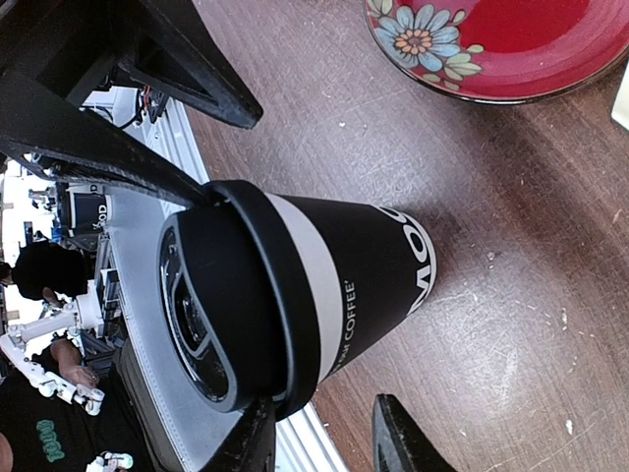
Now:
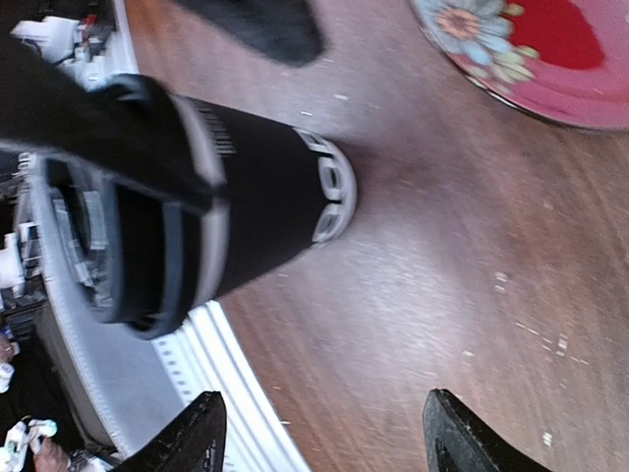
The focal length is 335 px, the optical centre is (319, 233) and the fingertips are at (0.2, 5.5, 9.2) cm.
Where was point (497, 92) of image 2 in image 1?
[453, 92]
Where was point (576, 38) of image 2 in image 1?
[514, 24]
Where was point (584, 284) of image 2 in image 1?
[574, 252]
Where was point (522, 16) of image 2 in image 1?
[464, 20]
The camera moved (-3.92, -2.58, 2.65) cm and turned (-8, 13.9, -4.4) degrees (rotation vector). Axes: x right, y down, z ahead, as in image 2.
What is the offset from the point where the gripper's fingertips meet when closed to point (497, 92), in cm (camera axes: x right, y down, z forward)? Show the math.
In image 1: (453, 92)
Lens distortion: too large to triangulate
Estimated depth ≈ 11.2 cm
Right of the camera ≈ 7.1 cm
Down from the camera ≈ -5.6 cm
From the fingertips = (right, down, depth) - fingertips = (7.1, -5.6, 11.2) - (0.2, 5.5, 9.2) = (6.9, -11.1, 2.0) cm
Would the fingertips close on that exact spot? no
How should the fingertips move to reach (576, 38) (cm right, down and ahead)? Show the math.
In image 1: (514, 24)
Lens distortion: too large to triangulate
Estimated depth ≈ 9.7 cm
Right of the camera ≈ 11.1 cm
Down from the camera ≈ -8.4 cm
From the fingertips = (right, down, depth) - fingertips = (11.1, -8.4, 9.7) - (0.2, 5.5, 9.2) = (10.9, -13.9, 0.5) cm
Would the fingertips close on that exact spot? no
